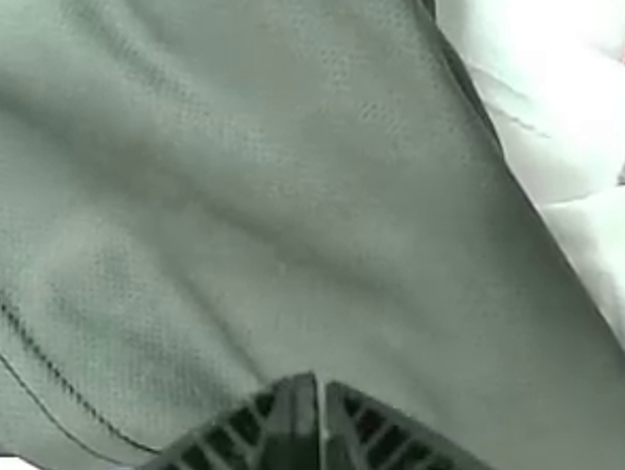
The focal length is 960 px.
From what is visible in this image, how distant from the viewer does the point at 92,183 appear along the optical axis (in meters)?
0.206

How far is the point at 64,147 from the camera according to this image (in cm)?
20.4

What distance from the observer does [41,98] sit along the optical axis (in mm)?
200

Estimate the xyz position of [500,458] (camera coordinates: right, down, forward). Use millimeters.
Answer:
(38, 45, 192)

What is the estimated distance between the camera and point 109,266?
210 millimetres

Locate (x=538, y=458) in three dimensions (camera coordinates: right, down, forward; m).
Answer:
(0.046, 0.045, 0.191)

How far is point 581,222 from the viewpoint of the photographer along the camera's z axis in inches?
7.13

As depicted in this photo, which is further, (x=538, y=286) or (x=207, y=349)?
(x=207, y=349)

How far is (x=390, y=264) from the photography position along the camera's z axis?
6.94 inches

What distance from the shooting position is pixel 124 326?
0.209 m

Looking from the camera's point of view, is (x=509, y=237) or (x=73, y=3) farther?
(x=73, y=3)

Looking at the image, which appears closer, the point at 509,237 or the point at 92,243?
the point at 509,237

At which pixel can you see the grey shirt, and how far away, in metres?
[124, 111], 0.189 metres

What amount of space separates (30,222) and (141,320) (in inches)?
1.27

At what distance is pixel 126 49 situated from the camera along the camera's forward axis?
0.617 ft

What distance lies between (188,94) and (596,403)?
0.323 feet

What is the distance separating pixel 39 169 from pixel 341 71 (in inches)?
3.11
